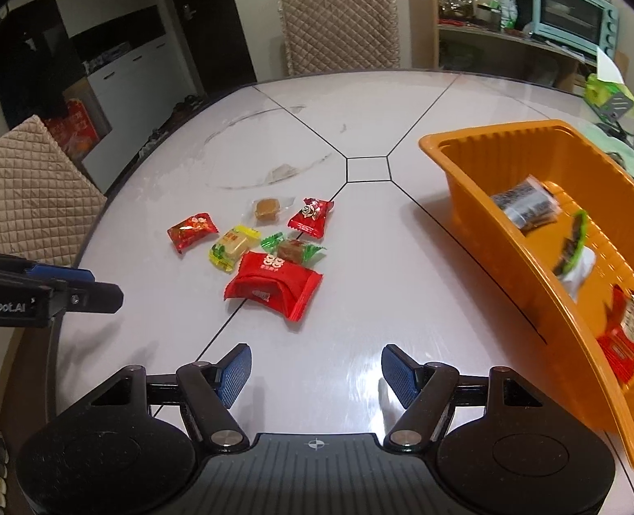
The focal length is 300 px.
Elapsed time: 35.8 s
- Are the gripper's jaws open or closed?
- Open
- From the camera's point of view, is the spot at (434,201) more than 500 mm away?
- no
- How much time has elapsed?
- 35.8 s
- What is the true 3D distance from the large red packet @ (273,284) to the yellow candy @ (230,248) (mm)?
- ~69 mm
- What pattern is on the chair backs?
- They have a quilted diamond pattern.
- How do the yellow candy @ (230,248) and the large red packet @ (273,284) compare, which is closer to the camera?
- the large red packet
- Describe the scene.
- A black gripper points toward a glossy white round table with a small group of wrapped snacks on it. An orange basket holding a few more packets sits on the right. Quilted chairs and household furniture are in the background.
